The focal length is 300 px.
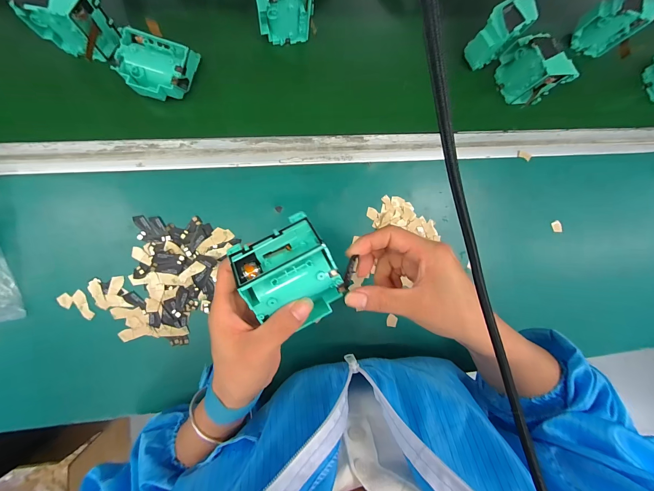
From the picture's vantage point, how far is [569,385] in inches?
10.77

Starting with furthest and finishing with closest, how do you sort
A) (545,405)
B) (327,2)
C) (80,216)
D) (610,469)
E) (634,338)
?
1. (634,338)
2. (327,2)
3. (80,216)
4. (545,405)
5. (610,469)

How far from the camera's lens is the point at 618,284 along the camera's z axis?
94.1 centimetres

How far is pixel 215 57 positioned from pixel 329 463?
0.501 metres

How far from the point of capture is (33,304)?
0.352m

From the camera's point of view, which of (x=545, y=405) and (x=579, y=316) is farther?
(x=579, y=316)

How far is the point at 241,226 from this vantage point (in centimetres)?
38.5

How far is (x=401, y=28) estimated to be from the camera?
441 mm

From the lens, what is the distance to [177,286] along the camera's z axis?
0.371m

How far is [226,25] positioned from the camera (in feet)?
1.341

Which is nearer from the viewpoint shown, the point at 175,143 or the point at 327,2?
the point at 175,143

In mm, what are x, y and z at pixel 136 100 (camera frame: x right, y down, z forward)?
(-260, -197, 404)

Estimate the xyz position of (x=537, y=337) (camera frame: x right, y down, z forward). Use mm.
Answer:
(231, 101, 325)

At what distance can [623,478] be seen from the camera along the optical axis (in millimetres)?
215

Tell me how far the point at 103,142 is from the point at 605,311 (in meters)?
1.425

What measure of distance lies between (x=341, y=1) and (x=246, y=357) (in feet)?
1.620

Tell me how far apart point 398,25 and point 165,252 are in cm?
45.9

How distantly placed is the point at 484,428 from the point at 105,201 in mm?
463

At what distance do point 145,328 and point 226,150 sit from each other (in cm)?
24.4

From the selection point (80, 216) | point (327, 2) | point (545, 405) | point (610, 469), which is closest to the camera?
point (610, 469)

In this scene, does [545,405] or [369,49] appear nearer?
[545,405]

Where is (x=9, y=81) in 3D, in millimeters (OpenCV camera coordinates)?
(-410, -212, 384)

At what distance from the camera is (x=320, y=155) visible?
1.322 feet
